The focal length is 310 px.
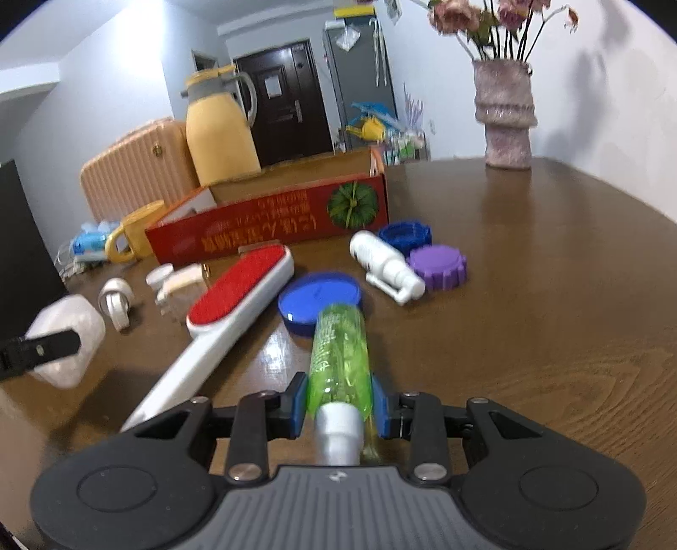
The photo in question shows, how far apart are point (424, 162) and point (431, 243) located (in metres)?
0.451

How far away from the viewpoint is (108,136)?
2120 mm

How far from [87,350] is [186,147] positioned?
553 millimetres

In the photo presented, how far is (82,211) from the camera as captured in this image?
2.520 metres

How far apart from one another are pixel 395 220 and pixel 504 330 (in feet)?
0.741

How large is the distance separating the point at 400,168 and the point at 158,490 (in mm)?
676

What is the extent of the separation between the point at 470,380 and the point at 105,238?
66.8cm

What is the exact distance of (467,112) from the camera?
1116 mm

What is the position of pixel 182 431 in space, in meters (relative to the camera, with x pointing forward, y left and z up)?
(0.068, 0.040, -0.032)

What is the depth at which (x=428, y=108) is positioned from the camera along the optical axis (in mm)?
1618

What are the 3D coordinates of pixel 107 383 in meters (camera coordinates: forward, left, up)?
(0.224, 0.211, -0.071)

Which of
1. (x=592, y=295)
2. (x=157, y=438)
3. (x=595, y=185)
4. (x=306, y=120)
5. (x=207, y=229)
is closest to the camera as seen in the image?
(x=157, y=438)

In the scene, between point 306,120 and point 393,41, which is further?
point 306,120

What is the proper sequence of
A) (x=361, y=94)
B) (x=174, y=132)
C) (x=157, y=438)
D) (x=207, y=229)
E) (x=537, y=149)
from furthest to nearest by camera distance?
(x=361, y=94) > (x=537, y=149) > (x=174, y=132) > (x=207, y=229) > (x=157, y=438)

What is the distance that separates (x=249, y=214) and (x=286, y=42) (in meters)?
4.742

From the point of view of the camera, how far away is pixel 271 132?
4.100m

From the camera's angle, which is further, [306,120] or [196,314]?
[306,120]

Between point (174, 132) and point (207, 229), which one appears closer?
point (207, 229)

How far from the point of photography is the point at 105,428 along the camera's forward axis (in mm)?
180

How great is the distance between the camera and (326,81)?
3.663 meters

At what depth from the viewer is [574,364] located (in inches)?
6.17

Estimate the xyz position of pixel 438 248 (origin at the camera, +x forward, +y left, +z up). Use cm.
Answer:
(26.7, -8.8, 5.1)

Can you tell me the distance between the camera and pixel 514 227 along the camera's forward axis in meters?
0.318
